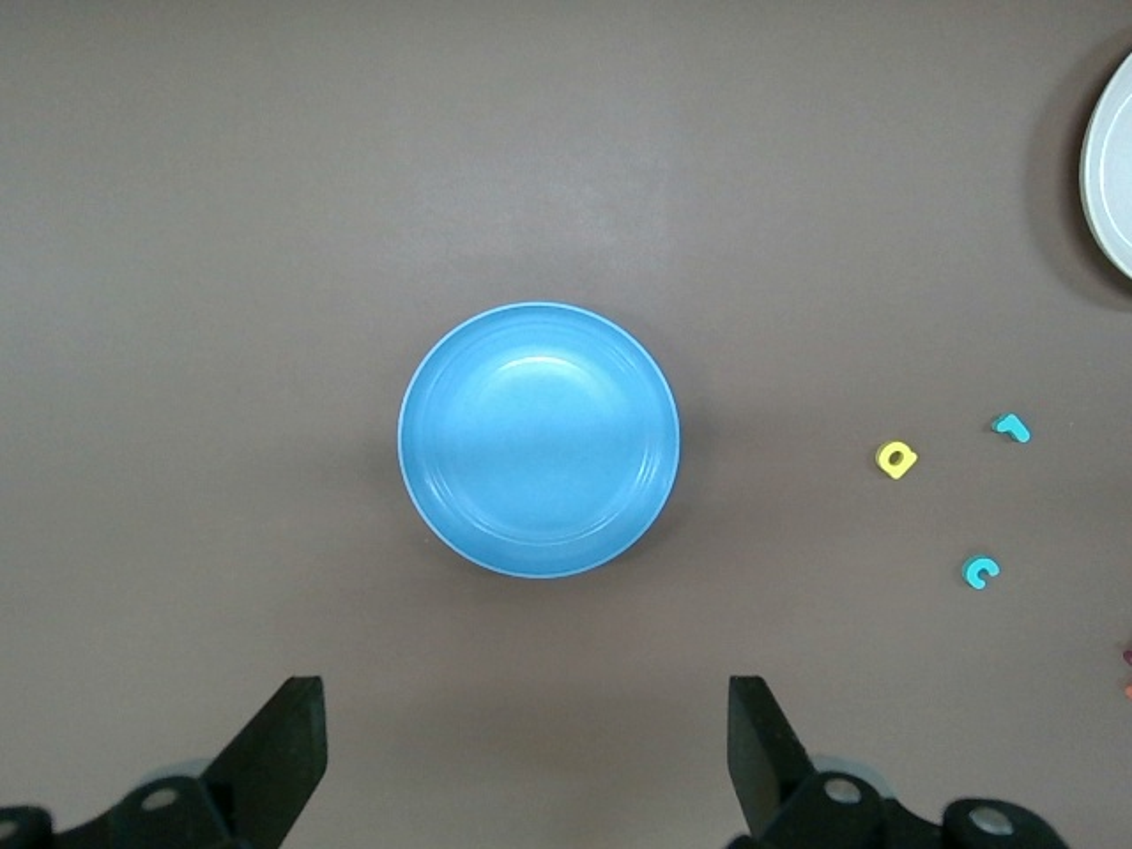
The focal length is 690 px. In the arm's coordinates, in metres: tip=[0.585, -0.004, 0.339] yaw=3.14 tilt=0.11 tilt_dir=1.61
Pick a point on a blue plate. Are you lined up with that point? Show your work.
Blue plate: at (540, 428)
Spot straight below the gripper: (554, 425)
Offset right in the picture ≈ -0.011 m
Offset up in the picture ≈ -0.002 m
Picture right, in the arm's axes = (cos(yaw), sin(yaw)) = (cos(3.14), sin(3.14)) = (-1.000, 0.002)
Picture up, in the arm's axes = (-sin(yaw), cos(yaw)) = (-0.002, -1.000)
Move = offset right × picture right + offset up × picture up = -0.011 × (-1.000, 0.002) + (-0.002) × (-0.002, -1.000) = (0.011, 0.002) m
Target = tip + move = (0.585, -0.004) + (0.011, 0.002) = (0.596, -0.002) m
Length of the move = √(0.011² + 0.002²) = 0.011 m
Lined up (within 0.02 m)? 0.011 < 0.02, so yes
